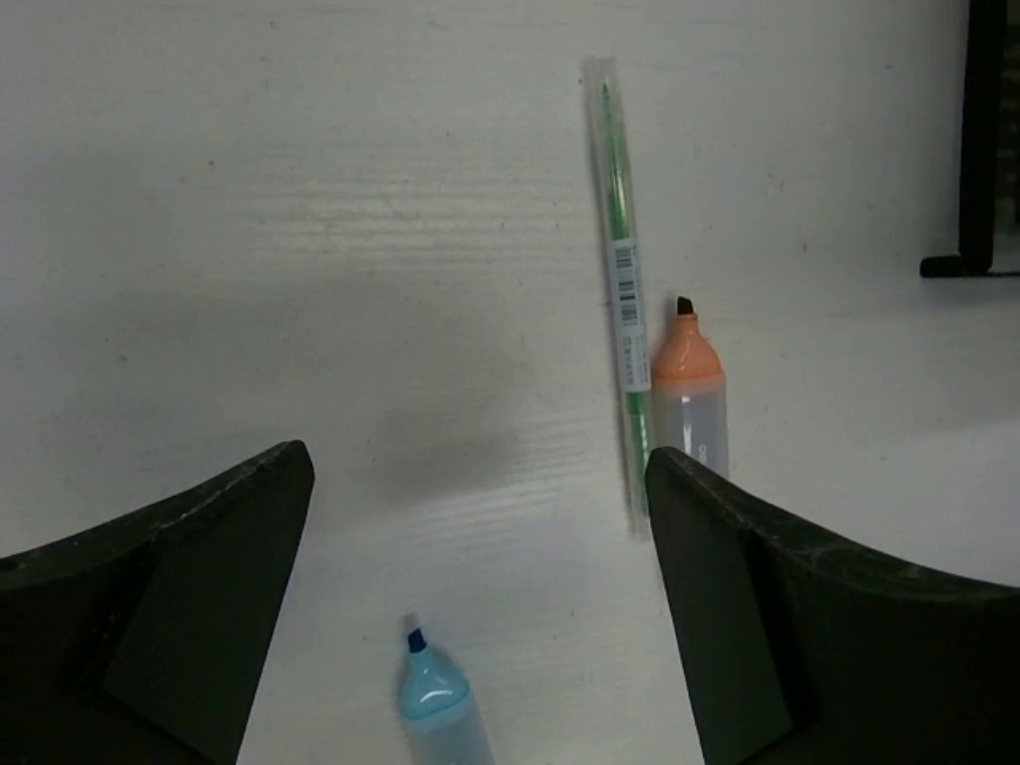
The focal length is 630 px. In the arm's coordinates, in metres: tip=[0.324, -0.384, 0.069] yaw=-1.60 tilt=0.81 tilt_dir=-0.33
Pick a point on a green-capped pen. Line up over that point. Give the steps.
Green-capped pen: pixel (600, 70)
Where the gripper would land: (435, 424)
Error right in the picture ≈ 0.050 m
Error up in the picture ≈ 0.109 m
Picture right, in the arm's axes = (cos(yaw), sin(yaw)) = (cos(-1.60), sin(-1.60)) = (-0.029, -1.000)
Picture up, in the arm's axes = (-sin(yaw), cos(yaw)) = (1.000, -0.029)
Move = error right * picture right + error up * picture up = 0.050 * (-0.029, -1.000) + 0.109 * (1.000, -0.029) = (0.108, -0.053) m
Target = tip + move = (0.324, -0.384) + (0.108, -0.053) = (0.432, -0.437) m
Length of the move = sqrt(0.108^2 + (-0.053)^2) = 0.120 m
Lined up before the move (within 0.02 m)? 0.120 >= 0.02, so no
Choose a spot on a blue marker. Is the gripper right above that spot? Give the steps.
Blue marker: pixel (440, 713)
Where the gripper would land: (435, 424)
Error right in the picture ≈ -0.001 m
Error up in the picture ≈ -0.092 m
Picture right, in the arm's axes = (cos(yaw), sin(yaw)) = (cos(-1.60), sin(-1.60)) = (-0.029, -1.000)
Picture up, in the arm's axes = (-sin(yaw), cos(yaw)) = (1.000, -0.029)
Move = error right * picture right + error up * picture up = -0.001 * (-0.029, -1.000) + (-0.092) * (1.000, -0.029) = (-0.092, 0.004) m
Target = tip + move = (0.324, -0.384) + (-0.092, 0.004) = (0.232, -0.380) m
Length of the move = sqrt((-0.092)^2 + 0.004^2) = 0.092 m
Lined up (within 0.02 m)? 0.092 >= 0.02, so no
